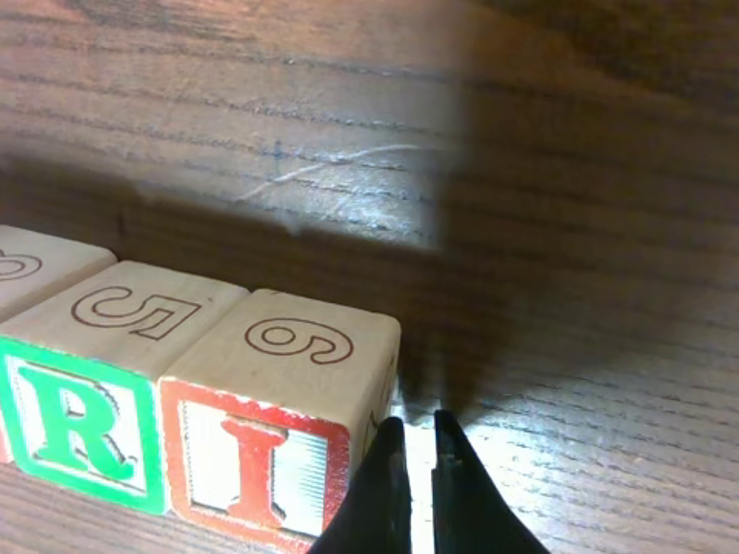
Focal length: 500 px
The distance from the camera to point x=77, y=174 is 100 mm.
The range from the camera to point x=433, y=73 is 75 mm.
The camera's distance to point x=584, y=194 comes out to 75 mm.
Point x=733, y=28 lies at roughly 62 mm from the camera.
The Euclidean distance from point x=733, y=28 to point x=582, y=370 measures 56 mm.
